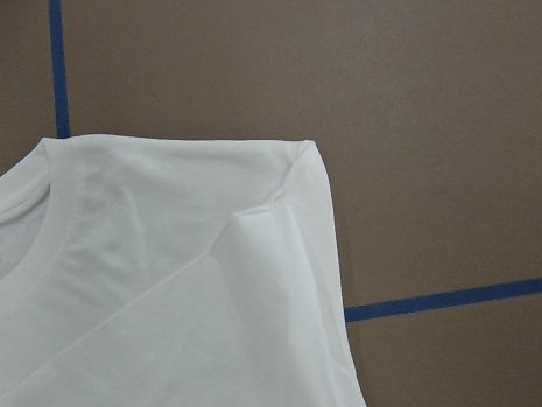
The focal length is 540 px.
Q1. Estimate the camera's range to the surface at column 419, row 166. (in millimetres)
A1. Around 397 mm

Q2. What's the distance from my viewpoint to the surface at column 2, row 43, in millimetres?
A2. Around 437 mm

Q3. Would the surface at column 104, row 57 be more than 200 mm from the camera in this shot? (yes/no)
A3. Yes

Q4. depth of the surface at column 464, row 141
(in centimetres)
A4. Around 39.9 cm

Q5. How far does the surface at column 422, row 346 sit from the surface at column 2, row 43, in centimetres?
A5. Around 40.0 cm

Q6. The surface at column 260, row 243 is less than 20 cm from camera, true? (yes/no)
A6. No

